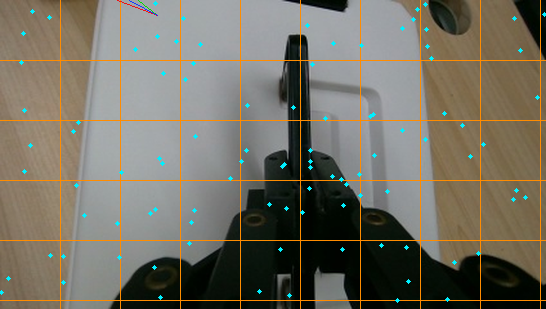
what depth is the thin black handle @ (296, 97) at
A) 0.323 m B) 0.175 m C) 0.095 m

C

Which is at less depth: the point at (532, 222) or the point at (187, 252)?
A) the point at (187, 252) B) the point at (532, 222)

A

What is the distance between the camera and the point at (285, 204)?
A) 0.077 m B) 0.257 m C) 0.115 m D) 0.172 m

A

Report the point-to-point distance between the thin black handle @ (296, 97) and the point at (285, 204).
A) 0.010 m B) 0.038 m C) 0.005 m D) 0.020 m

B

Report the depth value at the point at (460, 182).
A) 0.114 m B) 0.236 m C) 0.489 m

B

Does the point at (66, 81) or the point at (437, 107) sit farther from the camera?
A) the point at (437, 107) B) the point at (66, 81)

A

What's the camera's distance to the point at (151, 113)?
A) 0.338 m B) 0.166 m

B

